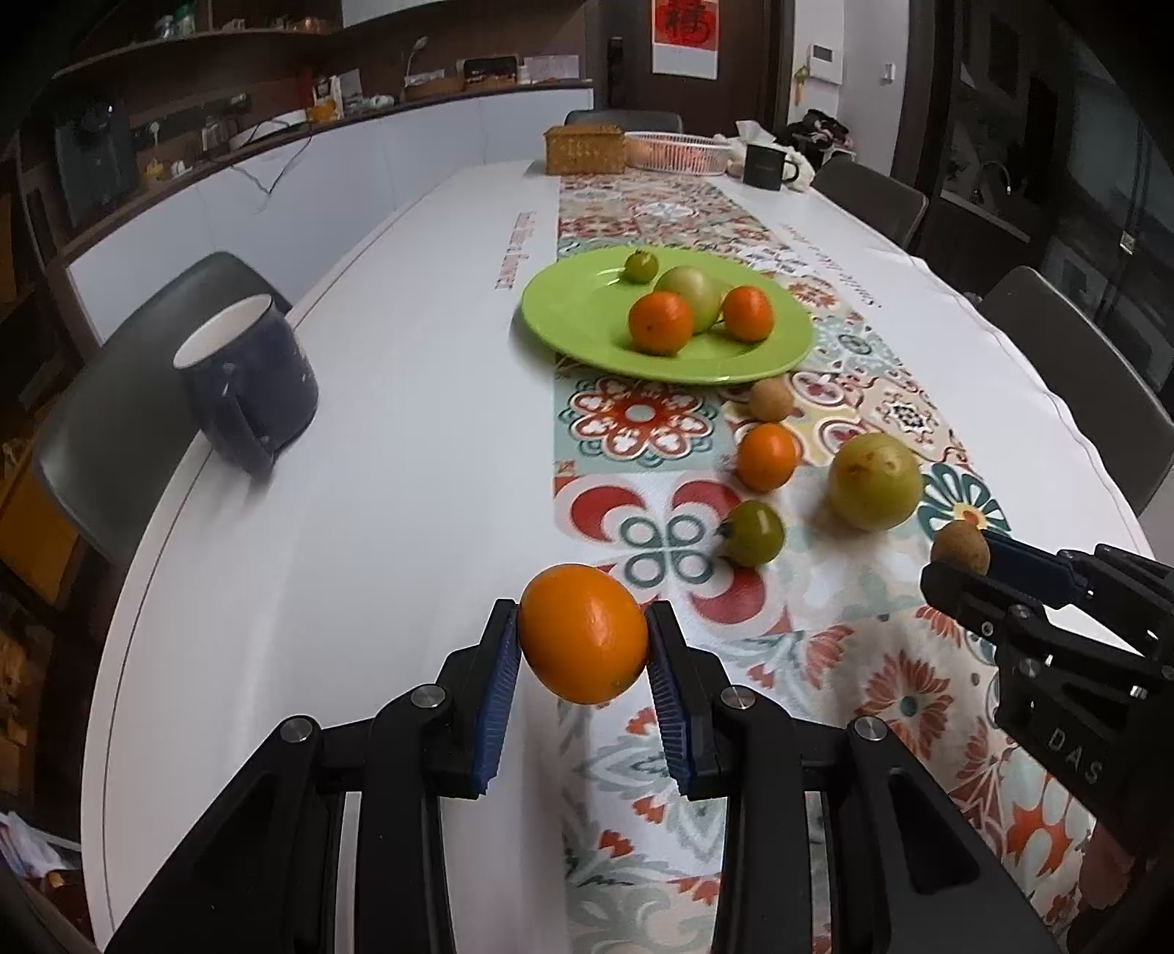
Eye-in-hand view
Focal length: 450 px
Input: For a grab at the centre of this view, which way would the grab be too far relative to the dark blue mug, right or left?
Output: right
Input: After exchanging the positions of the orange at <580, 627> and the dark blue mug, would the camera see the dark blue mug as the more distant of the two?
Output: no
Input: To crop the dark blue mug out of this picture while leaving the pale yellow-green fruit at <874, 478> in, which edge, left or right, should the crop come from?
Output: left
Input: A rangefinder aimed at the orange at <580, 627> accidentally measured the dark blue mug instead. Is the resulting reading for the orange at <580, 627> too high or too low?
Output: too high
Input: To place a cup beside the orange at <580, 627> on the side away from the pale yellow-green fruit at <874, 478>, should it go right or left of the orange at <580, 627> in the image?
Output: left
